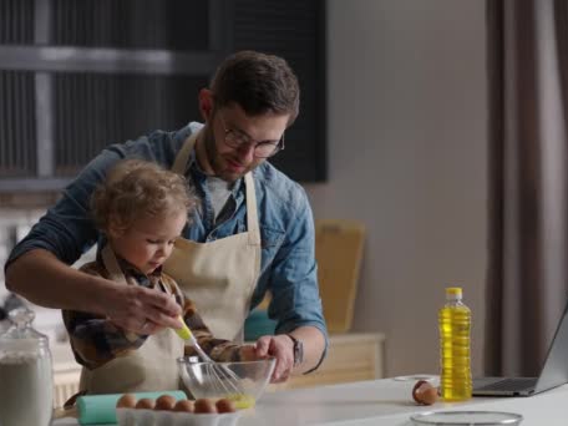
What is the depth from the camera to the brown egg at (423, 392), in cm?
249.6
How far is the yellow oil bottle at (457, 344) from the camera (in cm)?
257.8
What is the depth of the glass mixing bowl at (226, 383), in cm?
228.9
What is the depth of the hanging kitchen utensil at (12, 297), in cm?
461.7
